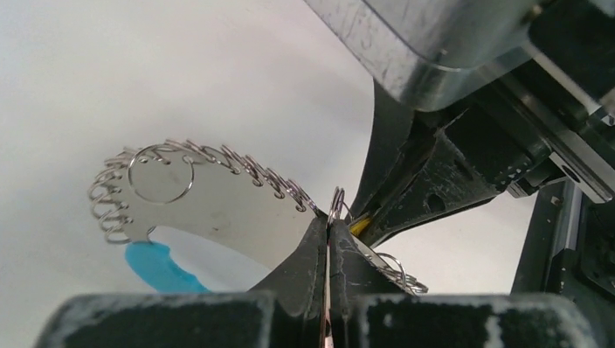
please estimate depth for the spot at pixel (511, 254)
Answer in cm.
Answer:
33.8 cm
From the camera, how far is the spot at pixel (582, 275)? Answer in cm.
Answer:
32.8 cm
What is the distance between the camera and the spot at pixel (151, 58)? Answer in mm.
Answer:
407 mm
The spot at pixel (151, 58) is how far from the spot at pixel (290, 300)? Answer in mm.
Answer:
396 mm
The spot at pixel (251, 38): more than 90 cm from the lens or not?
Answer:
no
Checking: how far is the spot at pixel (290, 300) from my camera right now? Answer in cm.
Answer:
7.4 cm
